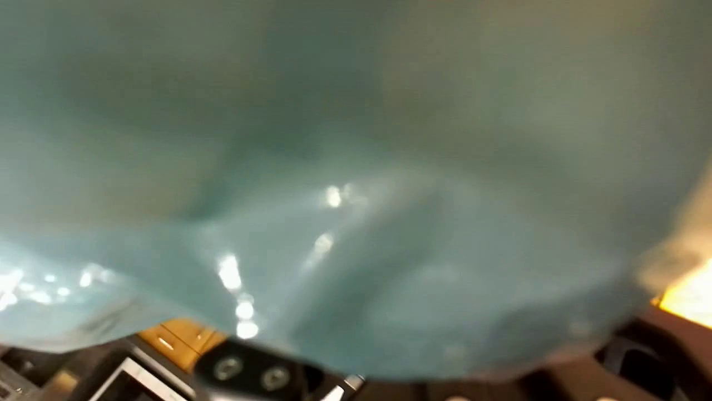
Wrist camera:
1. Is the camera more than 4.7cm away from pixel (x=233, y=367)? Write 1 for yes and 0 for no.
1
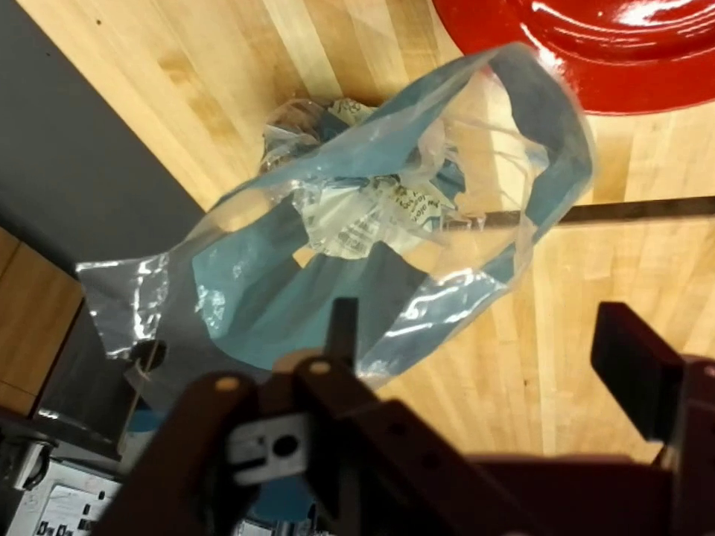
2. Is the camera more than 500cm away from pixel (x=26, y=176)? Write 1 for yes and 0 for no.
0
